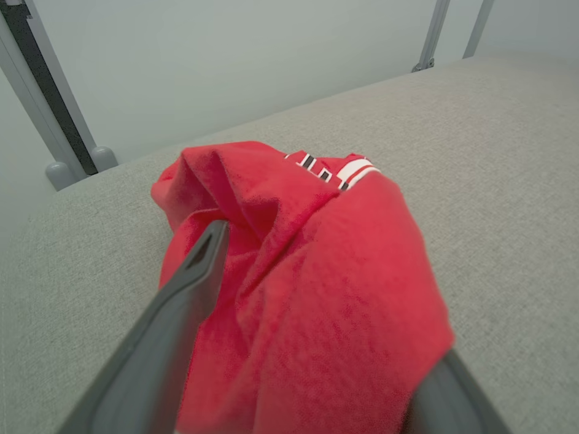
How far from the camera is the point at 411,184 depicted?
298mm

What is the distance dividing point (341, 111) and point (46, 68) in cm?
46.3

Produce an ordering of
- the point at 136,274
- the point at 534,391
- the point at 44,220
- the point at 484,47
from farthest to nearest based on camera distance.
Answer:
the point at 484,47 > the point at 44,220 > the point at 136,274 > the point at 534,391

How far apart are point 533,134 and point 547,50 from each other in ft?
1.934

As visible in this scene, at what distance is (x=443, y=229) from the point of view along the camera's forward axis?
25.6 centimetres

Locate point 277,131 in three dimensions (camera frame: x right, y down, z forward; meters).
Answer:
(-0.017, -0.114, 0.397)

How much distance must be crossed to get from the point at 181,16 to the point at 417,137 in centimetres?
46.2

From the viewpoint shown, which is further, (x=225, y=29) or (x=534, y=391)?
(x=225, y=29)

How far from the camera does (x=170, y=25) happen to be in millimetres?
521

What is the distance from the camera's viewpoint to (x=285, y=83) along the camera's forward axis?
2.455 ft

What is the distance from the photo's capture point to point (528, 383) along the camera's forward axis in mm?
176

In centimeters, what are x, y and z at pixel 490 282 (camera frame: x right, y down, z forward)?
(15.0, 4.9, 22.1)

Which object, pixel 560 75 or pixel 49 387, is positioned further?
pixel 560 75

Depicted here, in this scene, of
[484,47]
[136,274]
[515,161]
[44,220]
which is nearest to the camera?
[136,274]

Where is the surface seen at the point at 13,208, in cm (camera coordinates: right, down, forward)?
(-50.8, -1.6, 53.6)

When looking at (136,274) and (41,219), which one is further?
(41,219)

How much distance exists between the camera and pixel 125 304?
215 millimetres

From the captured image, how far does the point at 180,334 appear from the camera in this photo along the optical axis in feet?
0.224

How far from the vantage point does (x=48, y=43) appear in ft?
1.428

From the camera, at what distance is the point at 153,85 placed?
0.566m

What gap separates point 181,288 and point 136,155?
64.4 centimetres

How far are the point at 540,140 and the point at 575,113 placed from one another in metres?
0.158

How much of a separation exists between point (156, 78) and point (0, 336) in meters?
0.493
